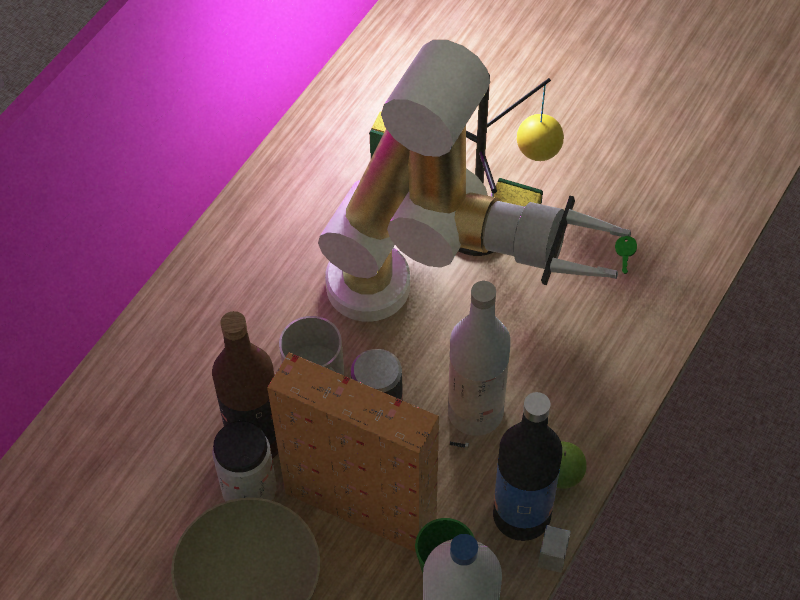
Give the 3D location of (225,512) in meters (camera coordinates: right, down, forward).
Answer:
(-0.221, 0.269, 1.940)

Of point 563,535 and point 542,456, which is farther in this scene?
point 563,535

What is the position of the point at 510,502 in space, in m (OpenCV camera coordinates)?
(0.137, 0.250, 1.892)

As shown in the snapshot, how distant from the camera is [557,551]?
1.92m

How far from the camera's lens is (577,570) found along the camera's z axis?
265.6 centimetres

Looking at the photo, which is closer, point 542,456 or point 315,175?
point 542,456

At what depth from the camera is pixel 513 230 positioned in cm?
183.9

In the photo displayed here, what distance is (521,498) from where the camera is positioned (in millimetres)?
1869

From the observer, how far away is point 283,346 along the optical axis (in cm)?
207.3

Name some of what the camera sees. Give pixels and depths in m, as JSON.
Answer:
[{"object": "bottle", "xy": [243, 379], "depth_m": 1.865}]

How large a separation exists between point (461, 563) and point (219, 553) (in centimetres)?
43.5

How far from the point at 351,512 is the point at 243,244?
0.47m

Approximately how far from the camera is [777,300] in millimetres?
2947

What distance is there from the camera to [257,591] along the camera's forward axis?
193.8 centimetres

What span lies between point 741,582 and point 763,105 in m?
0.84

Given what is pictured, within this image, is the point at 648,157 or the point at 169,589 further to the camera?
the point at 648,157

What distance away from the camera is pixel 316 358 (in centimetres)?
211.9

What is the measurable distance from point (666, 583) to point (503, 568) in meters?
0.78
